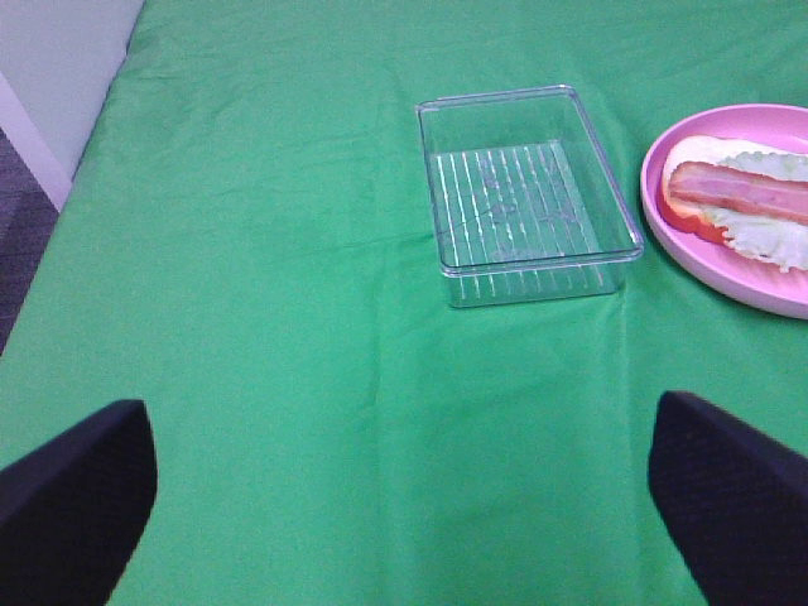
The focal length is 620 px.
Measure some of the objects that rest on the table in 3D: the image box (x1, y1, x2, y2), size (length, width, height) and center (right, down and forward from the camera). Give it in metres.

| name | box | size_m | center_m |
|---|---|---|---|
| clear plastic container | [417, 85, 644, 307] | [0.190, 0.130, 0.048] | [0.086, -0.086, 0.476] |

